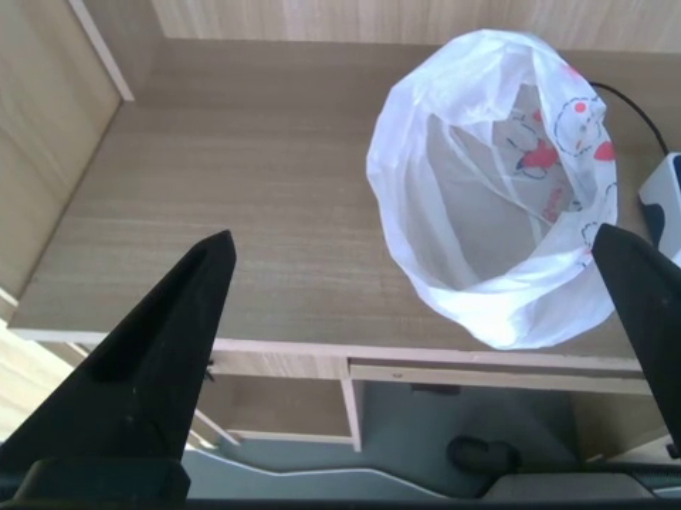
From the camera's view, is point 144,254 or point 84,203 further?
point 84,203

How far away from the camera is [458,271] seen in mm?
449

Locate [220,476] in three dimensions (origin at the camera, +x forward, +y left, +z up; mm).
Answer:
(1019, 256, -476)

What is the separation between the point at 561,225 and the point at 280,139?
342mm

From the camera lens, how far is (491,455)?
39.79 inches

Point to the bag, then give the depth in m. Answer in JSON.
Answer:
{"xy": [497, 184], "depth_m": 0.526}

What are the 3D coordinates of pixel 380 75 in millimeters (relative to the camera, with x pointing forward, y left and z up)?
(651, -55, 245)

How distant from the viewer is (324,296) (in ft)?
1.51

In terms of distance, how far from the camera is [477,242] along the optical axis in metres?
0.48

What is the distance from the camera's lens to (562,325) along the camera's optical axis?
400 millimetres

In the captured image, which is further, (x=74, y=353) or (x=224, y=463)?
(x=224, y=463)

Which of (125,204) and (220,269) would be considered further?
(125,204)

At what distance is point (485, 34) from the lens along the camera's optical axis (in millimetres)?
476

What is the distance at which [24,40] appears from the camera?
478 mm

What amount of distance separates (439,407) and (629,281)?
3.418ft

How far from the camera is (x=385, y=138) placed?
476mm

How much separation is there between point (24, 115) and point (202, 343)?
48.9 cm

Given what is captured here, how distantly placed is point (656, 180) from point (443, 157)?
222mm
